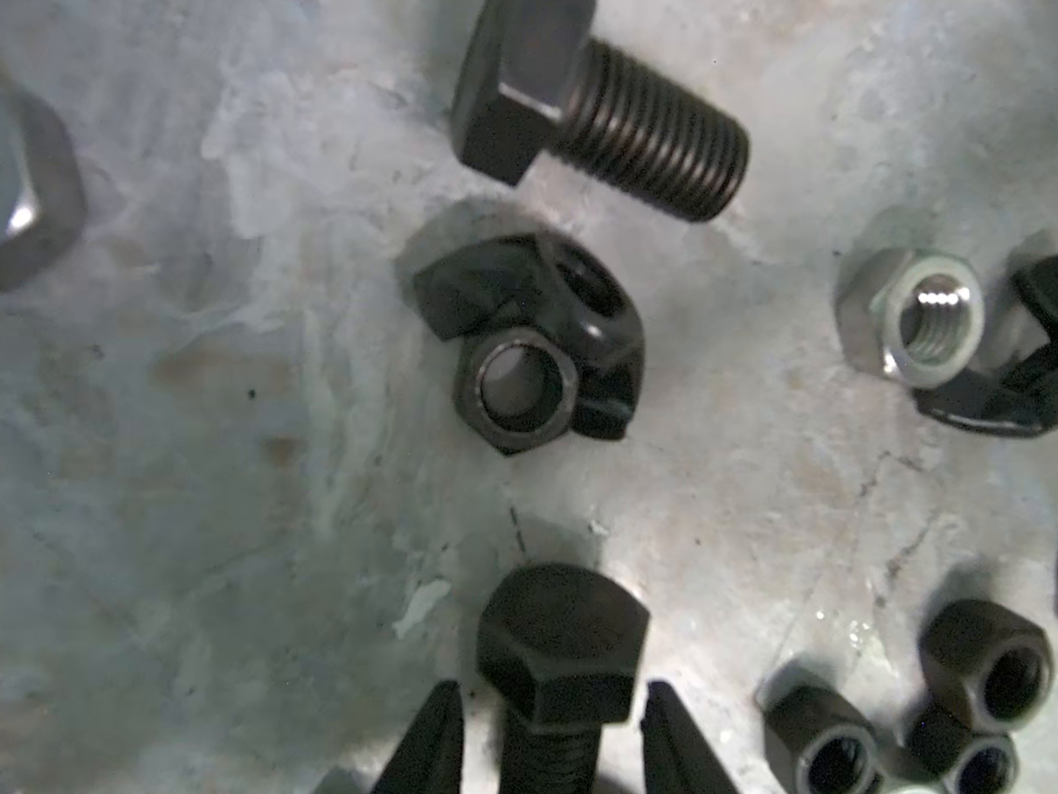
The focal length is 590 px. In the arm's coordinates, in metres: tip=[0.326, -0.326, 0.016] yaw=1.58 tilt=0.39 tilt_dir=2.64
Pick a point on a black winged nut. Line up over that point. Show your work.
Black winged nut: pixel (530, 280)
Going straight down, the gripper lands at: (548, 711)
Gap right in the picture ≈ -0.003 m
Gap up in the picture ≈ 0.063 m
Picture right, in the arm's axes = (cos(yaw), sin(yaw)) = (cos(1.58), sin(1.58)) = (-0.009, 1.000)
Picture up, in the arm's axes = (-sin(yaw), cos(yaw)) = (-1.000, -0.009)
Move = gap right × picture right + gap up × picture up = -0.003 × (-0.009, 1.000) + 0.063 × (-1.000, -0.009) = (-0.063, -0.004) m
Goal = tip + move = (0.326, -0.326) + (-0.063, -0.004) = (0.263, -0.330) m
Length of the move = √((-0.063)² + (-0.004)²) = 0.063 m
Lined up before moving (within 0.02 m)? 0.063 ≥ 0.02, so no
